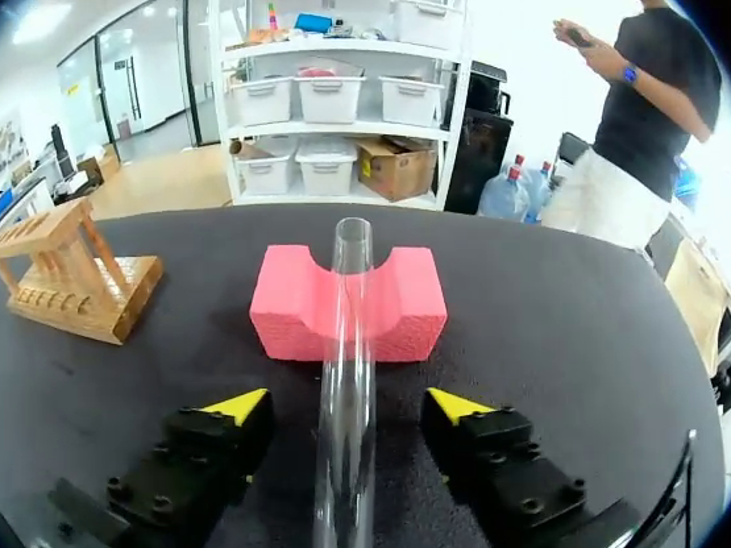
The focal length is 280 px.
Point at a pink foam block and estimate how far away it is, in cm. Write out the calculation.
Position in the image: (406, 310)
Opposite edges: (252, 303), (444, 305)
Span in the image = √((444 − 252)² + (305 − 303)²) = 192 px
Real span ≈ 7.8 cm
Distance = focal length × real span / span in the image = 280 × 7.8 / 192 = 11.4 cm
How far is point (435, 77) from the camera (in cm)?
123.5
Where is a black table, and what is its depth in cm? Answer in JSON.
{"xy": [584, 329], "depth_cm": 15.0}
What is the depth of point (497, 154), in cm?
129.0
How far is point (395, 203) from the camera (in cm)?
141.8
